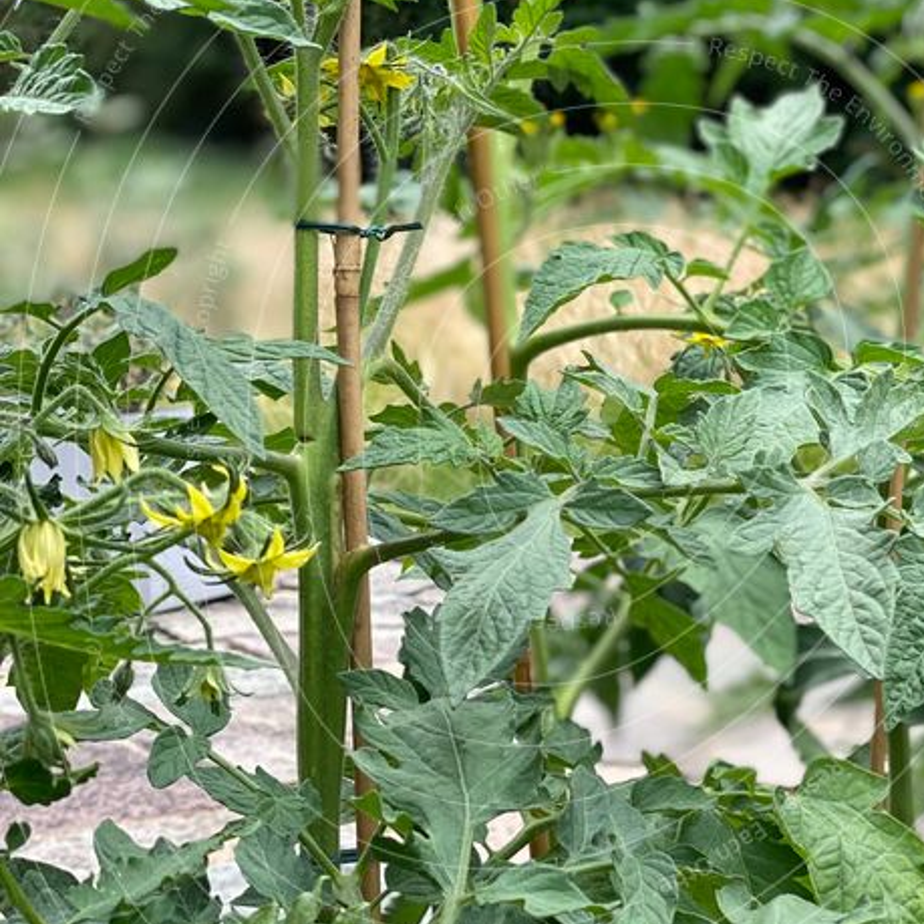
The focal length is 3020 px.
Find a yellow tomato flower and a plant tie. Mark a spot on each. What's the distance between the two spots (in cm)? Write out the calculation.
Yellow tomato flower: at (204, 512), depth ≈ 83.8 cm
Plant tie: at (357, 230), depth ≈ 93.4 cm
Difference across the image ≈ 9.3 cm
Depth difference = 93.4 - 83.8 = 9.6 cm
Total distance = √(difference across the image² + depth difference²) = √(9.3² + 9.6²) = 13.4 cm
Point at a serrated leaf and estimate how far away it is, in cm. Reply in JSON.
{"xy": [898, 898], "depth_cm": 96.9}
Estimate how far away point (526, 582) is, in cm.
83.3
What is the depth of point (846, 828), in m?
0.97
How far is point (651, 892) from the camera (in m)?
0.89
